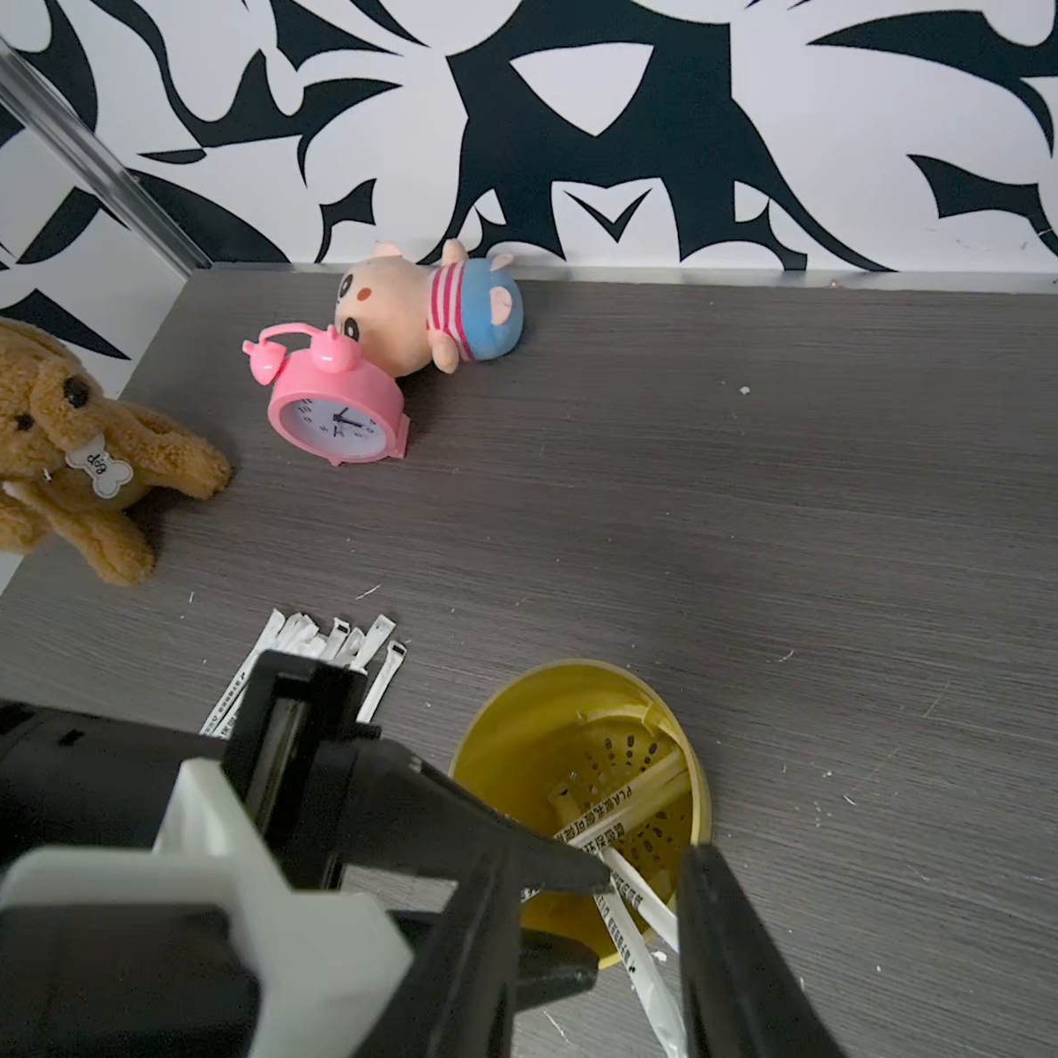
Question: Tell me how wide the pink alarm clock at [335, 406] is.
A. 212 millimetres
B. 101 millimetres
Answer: B

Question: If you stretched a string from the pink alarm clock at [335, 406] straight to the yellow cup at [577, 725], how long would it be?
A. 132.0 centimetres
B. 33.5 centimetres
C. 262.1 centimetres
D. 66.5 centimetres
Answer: B

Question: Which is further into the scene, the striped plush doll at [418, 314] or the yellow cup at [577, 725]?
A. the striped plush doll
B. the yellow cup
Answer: A

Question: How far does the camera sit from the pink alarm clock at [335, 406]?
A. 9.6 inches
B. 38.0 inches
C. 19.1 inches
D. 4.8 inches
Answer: C

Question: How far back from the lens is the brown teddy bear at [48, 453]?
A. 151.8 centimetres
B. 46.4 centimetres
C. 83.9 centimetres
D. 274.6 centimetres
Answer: B

